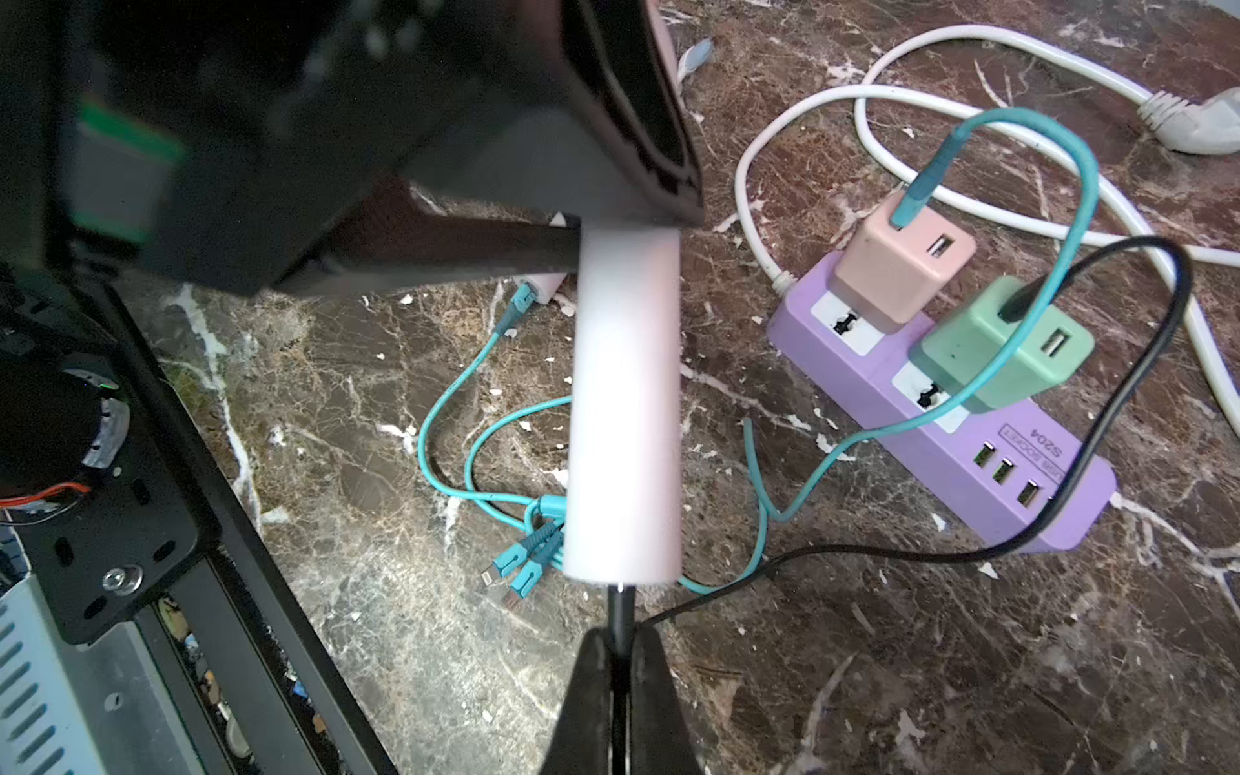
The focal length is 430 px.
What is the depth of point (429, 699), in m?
0.197
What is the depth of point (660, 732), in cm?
6.5
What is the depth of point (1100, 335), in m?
0.243
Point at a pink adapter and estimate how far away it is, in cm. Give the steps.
Location: (899, 263)
Edges: (858, 229), (936, 292)
Size in the image = √((936 - 858)² + (292 - 229)²) = 100 px
Real size ≈ 3.9 cm
Depth = focal length · real size / size in the image = 430 · 3.9 / 100 = 16.8 cm
